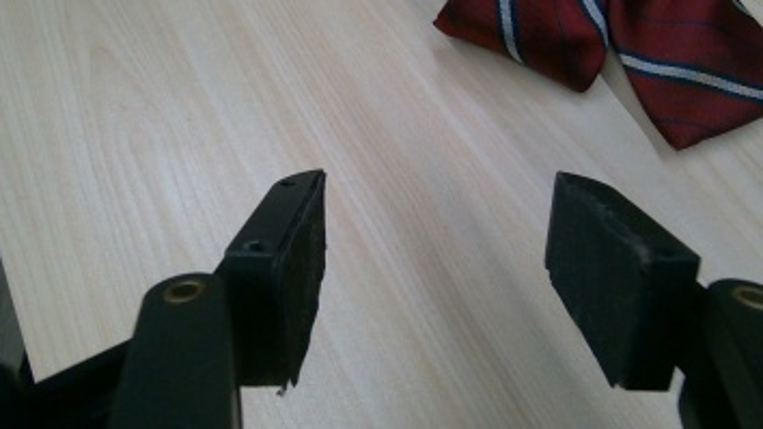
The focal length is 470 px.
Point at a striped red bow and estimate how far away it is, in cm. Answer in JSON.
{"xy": [548, 1], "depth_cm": 16.7}
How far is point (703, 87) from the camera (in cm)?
16.8
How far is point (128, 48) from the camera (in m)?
0.218
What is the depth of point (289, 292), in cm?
7.6
